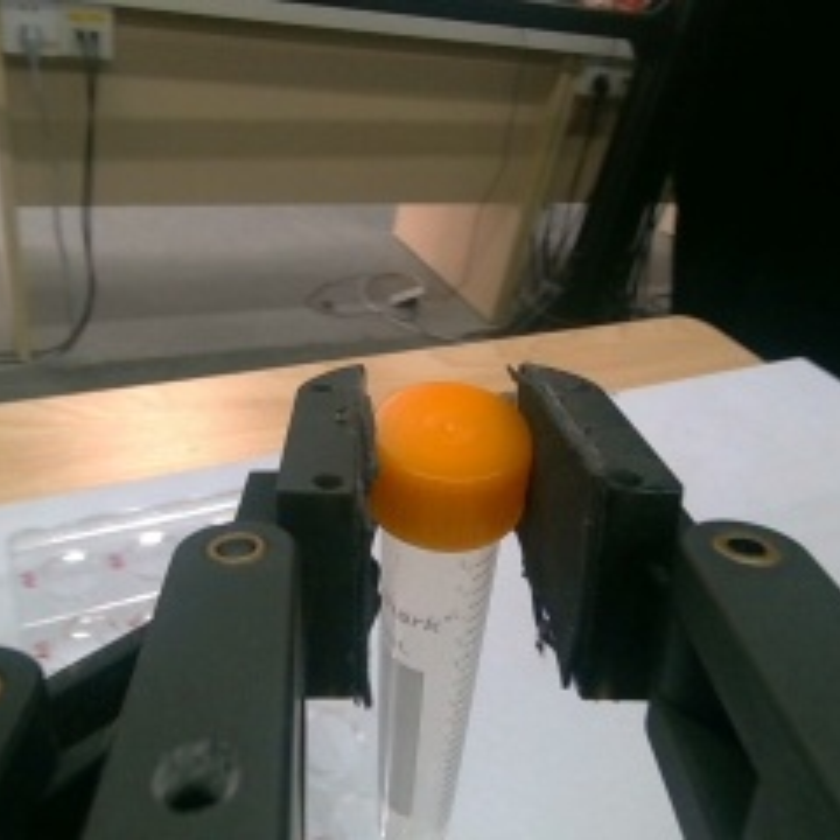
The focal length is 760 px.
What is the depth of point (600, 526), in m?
0.077
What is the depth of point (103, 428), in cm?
40.3
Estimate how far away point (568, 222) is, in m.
1.793
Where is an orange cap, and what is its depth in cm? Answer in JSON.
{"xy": [453, 446], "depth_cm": 9.3}
